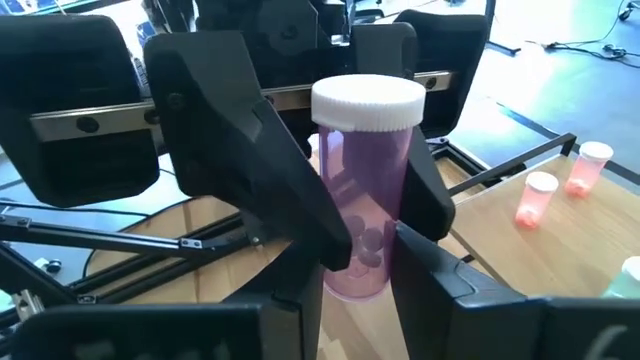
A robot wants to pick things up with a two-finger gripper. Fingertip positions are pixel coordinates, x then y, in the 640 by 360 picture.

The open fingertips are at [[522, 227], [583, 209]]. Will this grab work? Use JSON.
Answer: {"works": false, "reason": "slips"}

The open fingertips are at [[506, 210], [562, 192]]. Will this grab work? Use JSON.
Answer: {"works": true}

